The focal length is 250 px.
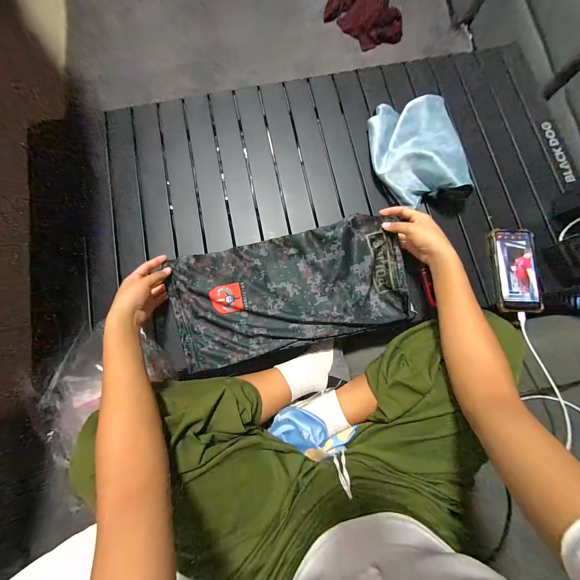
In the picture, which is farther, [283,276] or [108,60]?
[108,60]

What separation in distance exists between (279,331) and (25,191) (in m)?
0.50

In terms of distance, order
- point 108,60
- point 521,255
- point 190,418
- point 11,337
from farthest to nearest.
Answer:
1. point 108,60
2. point 521,255
3. point 11,337
4. point 190,418

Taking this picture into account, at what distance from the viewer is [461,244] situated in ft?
1.69

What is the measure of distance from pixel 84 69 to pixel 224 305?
1515mm

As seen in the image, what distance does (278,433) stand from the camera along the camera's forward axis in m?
0.46

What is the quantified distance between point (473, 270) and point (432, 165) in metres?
0.23

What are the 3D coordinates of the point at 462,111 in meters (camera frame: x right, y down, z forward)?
(0.393, -0.408, 0.561)

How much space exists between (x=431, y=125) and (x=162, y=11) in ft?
5.11

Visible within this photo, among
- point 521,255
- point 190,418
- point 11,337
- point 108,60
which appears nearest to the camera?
point 190,418

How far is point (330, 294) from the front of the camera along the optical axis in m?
0.48

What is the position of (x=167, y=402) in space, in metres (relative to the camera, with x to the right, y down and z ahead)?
(-0.178, 0.164, 0.358)

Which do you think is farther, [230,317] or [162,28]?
[162,28]

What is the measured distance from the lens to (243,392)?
41.1 cm

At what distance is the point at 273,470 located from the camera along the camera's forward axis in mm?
394

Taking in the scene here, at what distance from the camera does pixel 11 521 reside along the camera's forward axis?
1.348ft

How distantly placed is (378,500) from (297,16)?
6.217 feet

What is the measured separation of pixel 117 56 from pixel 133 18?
0.18 meters

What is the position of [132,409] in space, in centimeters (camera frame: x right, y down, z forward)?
(-19.1, 14.5, 29.7)

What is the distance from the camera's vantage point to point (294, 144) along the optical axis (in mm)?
541

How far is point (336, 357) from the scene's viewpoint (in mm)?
519

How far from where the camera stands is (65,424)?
0.45 m
